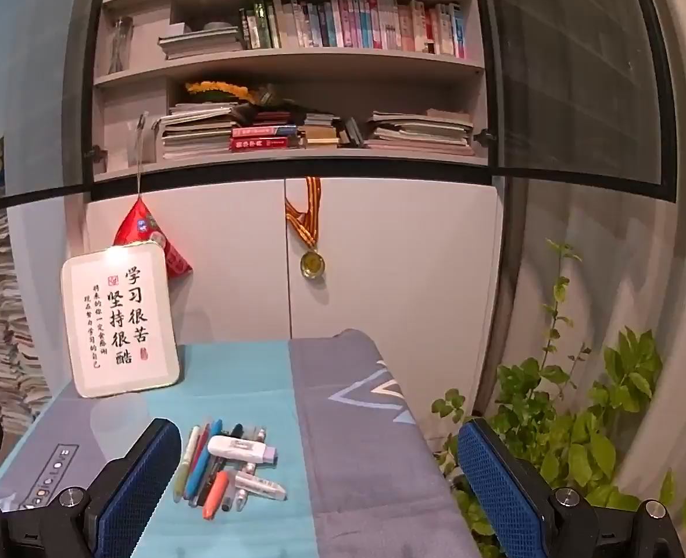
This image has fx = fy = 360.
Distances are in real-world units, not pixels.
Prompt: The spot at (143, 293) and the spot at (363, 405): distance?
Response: about 39.3 centimeters

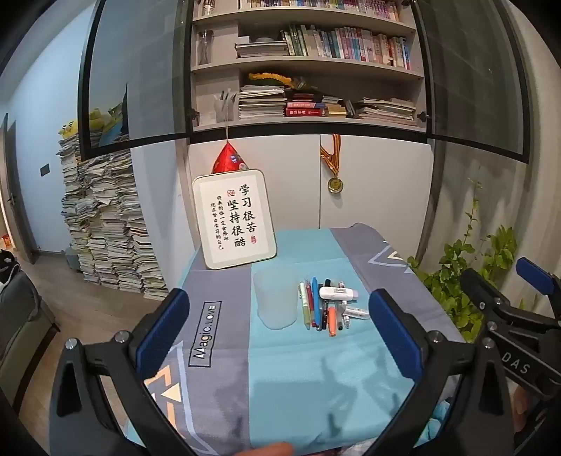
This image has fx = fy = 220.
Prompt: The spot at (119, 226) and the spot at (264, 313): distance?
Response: about 107.1 centimeters

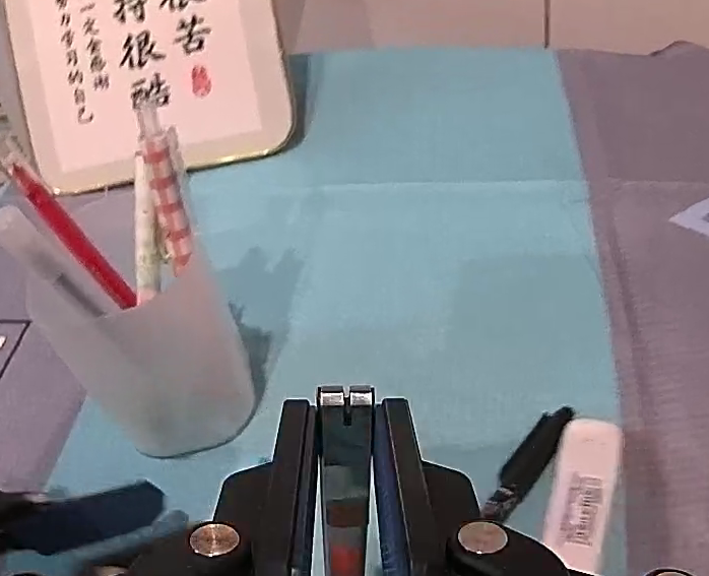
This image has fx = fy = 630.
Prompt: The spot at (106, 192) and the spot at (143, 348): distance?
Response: about 24.2 centimeters

